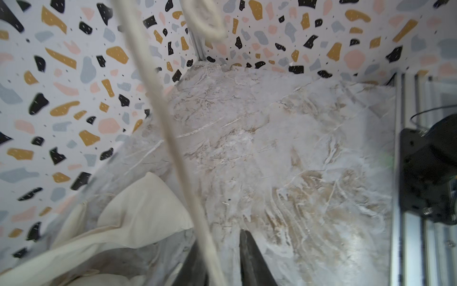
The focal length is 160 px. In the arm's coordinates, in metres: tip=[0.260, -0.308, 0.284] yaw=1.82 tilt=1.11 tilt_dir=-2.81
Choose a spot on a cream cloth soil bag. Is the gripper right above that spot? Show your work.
Cream cloth soil bag: at (145, 213)
Going straight down, the gripper lands at: (249, 263)
Gap right in the picture ≈ -0.184 m
Gap up in the picture ≈ 0.071 m
Picture right, in the arm's axes = (cos(yaw), sin(yaw)) = (cos(1.82), sin(1.82)) = (-0.247, 0.969)
Picture up, in the arm's axes = (-sin(yaw), cos(yaw)) = (-0.969, -0.247)
Move = gap right × picture right + gap up × picture up = -0.184 × (-0.247, 0.969) + 0.071 × (-0.969, -0.247) = (-0.023, -0.196) m
Goal = tip + move = (0.260, -0.308) + (-0.023, -0.196) = (0.237, -0.504) m
Length of the move = √((-0.023)² + (-0.196)²) = 0.197 m
Lined up (within 0.02 m)? 0.197 ≥ 0.02, so no
